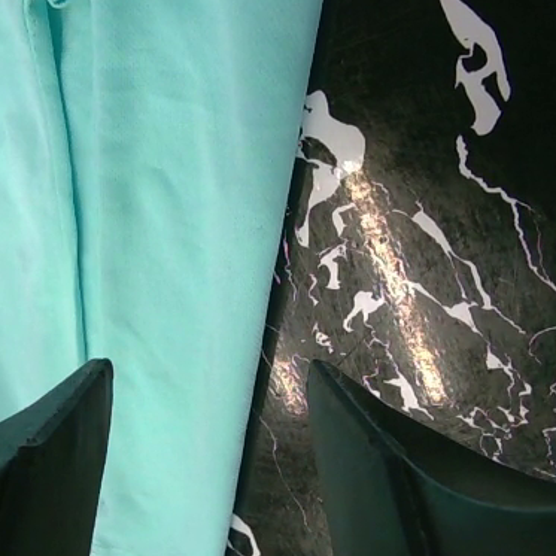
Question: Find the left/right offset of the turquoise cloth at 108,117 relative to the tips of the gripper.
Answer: left by 4.2 cm

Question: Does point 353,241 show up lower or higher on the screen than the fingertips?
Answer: higher

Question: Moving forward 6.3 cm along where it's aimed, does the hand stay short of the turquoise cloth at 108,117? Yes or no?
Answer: yes

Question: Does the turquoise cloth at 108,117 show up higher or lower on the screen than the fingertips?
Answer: higher

